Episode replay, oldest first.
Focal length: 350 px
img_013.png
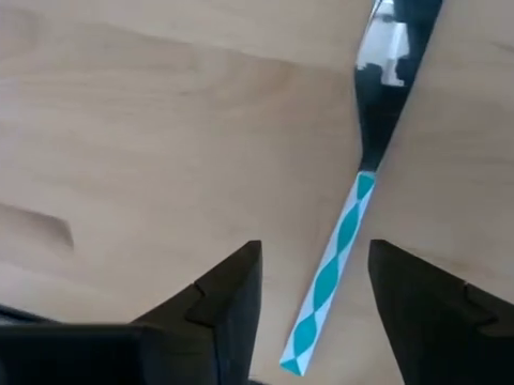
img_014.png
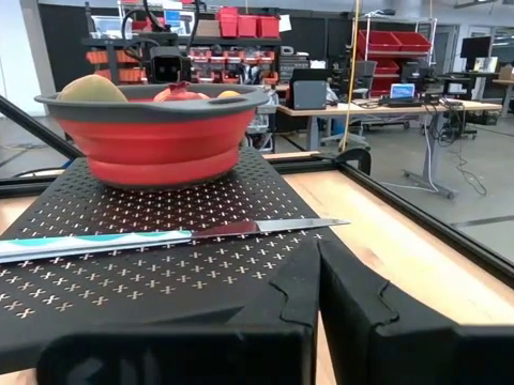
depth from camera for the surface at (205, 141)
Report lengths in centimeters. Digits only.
28.5
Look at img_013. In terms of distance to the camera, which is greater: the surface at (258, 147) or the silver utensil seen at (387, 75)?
surface at (258, 147)
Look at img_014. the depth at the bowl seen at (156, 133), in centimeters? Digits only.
26.3
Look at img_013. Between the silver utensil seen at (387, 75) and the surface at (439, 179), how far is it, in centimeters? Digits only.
4.1
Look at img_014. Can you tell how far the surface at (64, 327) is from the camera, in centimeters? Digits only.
15.9
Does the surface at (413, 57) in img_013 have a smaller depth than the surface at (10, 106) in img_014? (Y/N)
Y
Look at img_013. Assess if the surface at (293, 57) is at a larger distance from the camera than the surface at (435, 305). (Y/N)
Y
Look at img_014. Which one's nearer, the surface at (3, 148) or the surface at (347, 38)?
surface at (3, 148)
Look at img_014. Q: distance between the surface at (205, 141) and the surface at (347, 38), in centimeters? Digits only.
563.9
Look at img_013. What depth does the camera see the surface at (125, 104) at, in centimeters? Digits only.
13.6
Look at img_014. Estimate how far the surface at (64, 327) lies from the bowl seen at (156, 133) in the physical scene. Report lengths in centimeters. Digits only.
14.8
